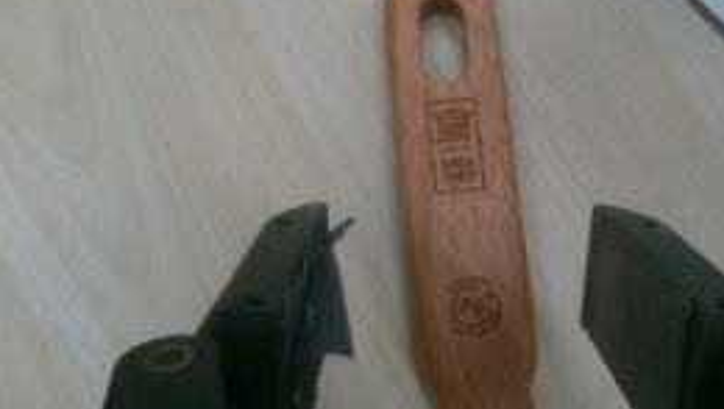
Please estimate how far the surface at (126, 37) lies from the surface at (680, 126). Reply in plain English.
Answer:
The distance is about 0.130 m.
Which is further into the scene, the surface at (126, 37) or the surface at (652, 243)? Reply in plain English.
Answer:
It's the surface at (126, 37).
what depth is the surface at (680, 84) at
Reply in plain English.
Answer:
Its depth is about 0.136 m.
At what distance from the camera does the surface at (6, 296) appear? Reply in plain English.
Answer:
0.137 m.
